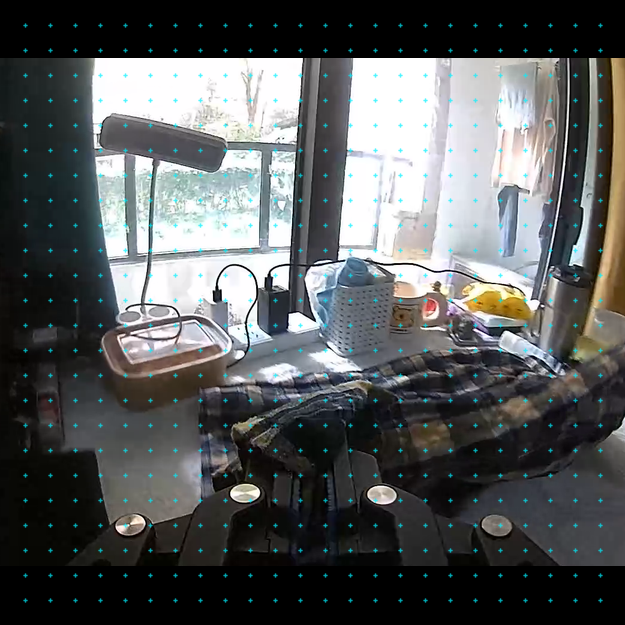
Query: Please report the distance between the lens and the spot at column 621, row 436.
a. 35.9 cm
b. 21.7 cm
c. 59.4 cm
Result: a
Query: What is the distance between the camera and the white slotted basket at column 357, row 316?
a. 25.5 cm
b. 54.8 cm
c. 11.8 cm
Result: b
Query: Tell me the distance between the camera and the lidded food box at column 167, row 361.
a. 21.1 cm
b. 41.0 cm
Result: b
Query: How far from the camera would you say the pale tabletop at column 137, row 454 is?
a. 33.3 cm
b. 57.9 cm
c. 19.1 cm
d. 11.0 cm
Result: a
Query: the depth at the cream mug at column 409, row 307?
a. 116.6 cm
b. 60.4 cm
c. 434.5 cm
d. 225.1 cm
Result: b
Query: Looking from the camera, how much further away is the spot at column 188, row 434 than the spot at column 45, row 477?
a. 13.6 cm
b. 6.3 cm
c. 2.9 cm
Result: a
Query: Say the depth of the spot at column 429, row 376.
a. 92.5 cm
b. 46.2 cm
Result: b
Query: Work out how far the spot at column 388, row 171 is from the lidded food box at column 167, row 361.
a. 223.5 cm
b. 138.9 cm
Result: a
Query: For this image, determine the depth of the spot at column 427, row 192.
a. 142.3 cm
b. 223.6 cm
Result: b
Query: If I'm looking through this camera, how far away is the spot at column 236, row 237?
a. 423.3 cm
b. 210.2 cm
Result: b
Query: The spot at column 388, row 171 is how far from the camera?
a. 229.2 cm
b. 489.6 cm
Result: a
